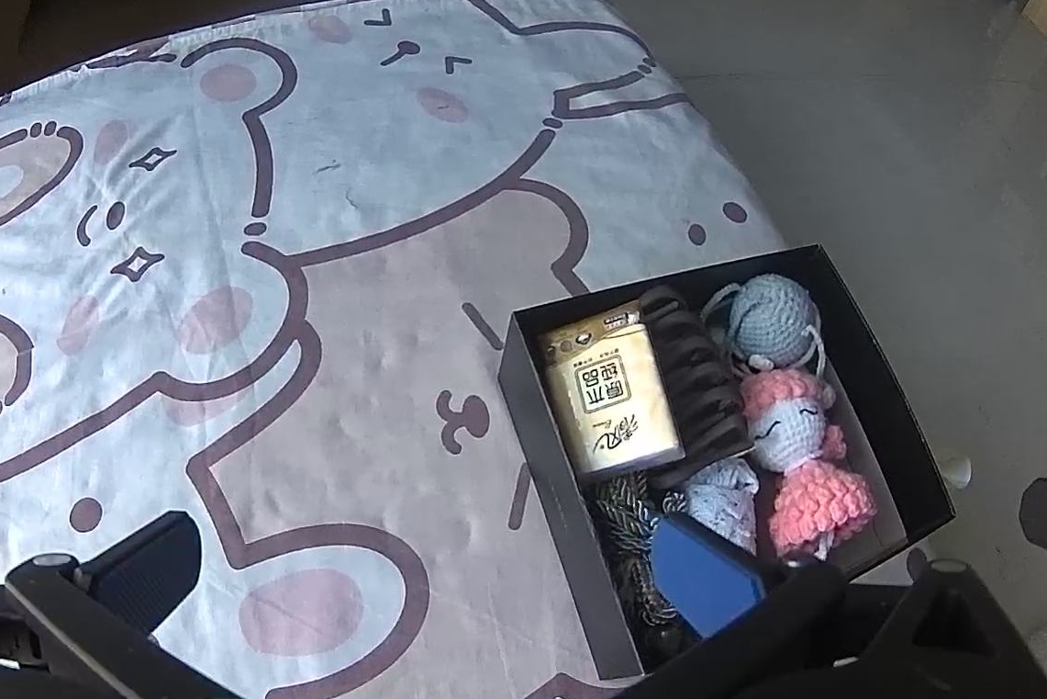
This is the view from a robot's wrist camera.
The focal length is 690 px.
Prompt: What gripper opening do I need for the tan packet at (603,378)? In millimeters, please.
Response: 51 millimeters

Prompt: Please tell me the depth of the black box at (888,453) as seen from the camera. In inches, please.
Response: 12.7 inches

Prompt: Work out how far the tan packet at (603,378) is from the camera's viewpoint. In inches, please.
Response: 12.1 inches

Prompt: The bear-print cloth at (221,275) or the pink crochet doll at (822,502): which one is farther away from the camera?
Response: the bear-print cloth

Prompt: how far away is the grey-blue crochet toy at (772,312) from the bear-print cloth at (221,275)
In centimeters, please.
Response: 32.7 centimeters

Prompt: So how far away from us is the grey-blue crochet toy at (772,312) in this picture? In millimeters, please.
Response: 334 millimeters

